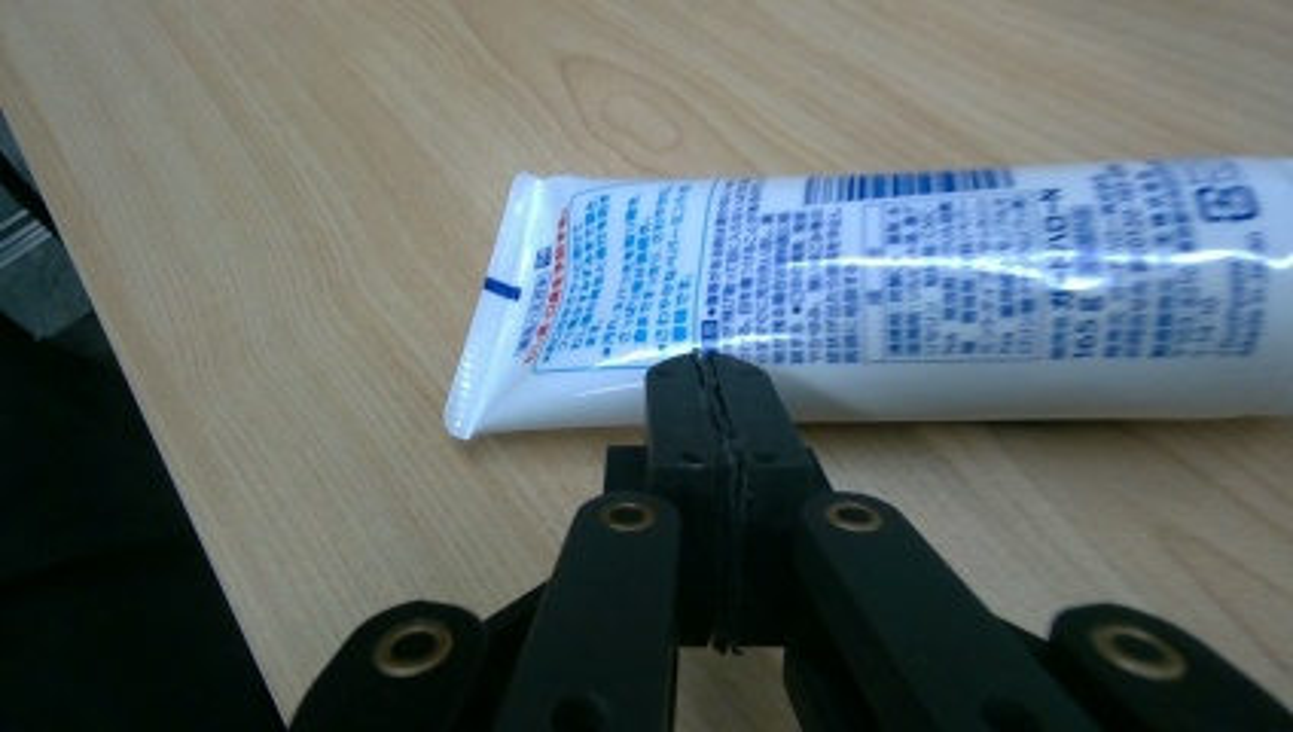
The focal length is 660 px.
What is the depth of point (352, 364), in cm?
14.5
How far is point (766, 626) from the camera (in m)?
0.08
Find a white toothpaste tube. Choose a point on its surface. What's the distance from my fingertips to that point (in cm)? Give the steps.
Where the fingertips would meet: pixel (697, 416), depth ~ 11.2 cm
White toothpaste tube: pixel (1062, 291), depth ~ 9.8 cm
Ahead = object depth - fingertip depth = 9.8 - 11.2 = -1.4 cm
Right of the fingertips ~ 5.3 cm
Down from the fingertips ~ -2.0 cm
Distance = sqrt(ahead**2 + right**2 + down**2) = sqrt((-1.4)**2 + 5.3**2 + (-2.0)**2) = 5.8 cm
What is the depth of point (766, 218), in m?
0.12
